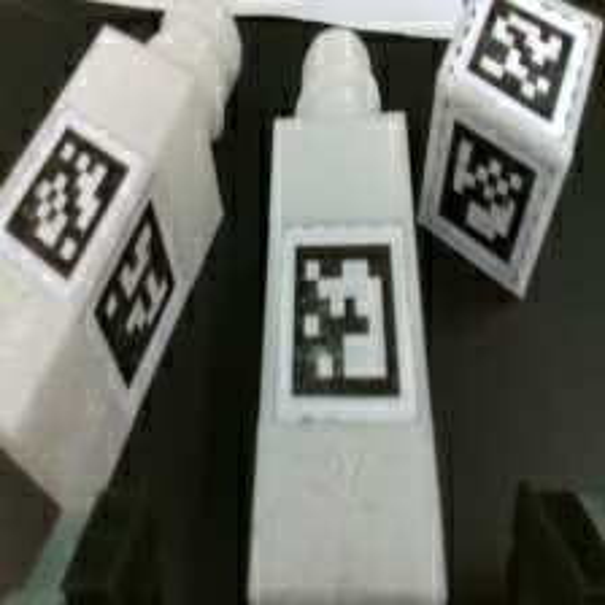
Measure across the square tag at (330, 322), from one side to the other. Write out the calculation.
True size ≈ 2.4 cm
Edges: (282, 322), (406, 322)
Apparent size = 406 - 282 = 124 px
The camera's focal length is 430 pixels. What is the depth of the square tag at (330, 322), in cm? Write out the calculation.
Depth = focal length × true size / apparent size = 430 × 2.4 / 124 = 8.3 cm
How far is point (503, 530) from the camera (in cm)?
9.7
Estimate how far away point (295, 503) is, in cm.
7.1
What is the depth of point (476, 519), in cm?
9.8
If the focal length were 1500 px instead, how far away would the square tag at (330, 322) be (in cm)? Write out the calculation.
Depth = focal length × true size / apparent size = 1500 × 2.4 / 124 = 29.0 cm
